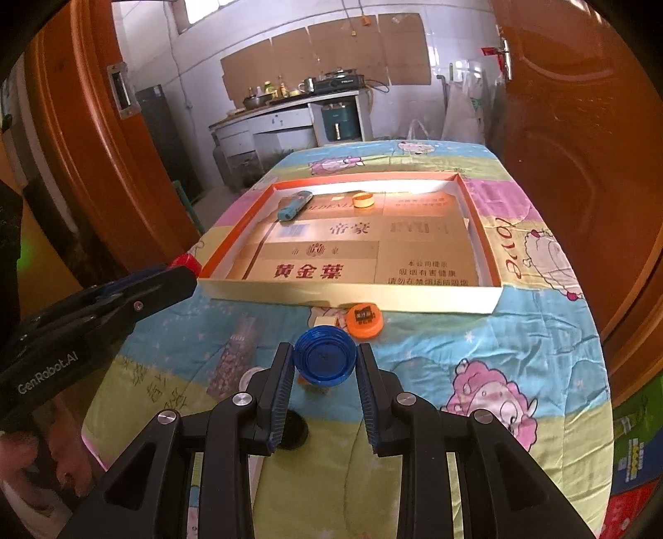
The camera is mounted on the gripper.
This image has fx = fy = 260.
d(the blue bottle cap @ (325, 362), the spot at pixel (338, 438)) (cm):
7.5
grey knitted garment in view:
no
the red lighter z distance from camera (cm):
can't see any red lighter
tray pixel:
(352, 298)
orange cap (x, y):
(365, 318)
